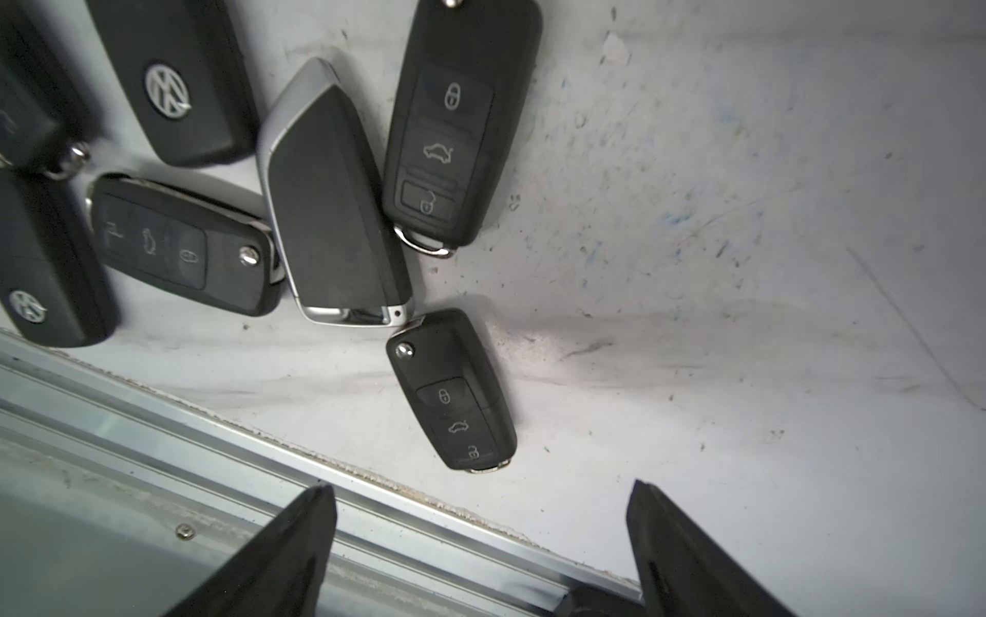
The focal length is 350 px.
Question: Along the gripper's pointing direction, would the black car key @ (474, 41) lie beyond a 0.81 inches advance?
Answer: yes

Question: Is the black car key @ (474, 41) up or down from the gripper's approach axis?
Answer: up

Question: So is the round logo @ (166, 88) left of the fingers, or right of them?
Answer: left

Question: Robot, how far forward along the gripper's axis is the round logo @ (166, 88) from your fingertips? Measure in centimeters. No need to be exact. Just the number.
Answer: 5

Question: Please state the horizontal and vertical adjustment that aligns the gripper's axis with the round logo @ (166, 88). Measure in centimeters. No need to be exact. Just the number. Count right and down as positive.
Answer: (-9, -10)

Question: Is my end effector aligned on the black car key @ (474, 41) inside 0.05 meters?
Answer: no

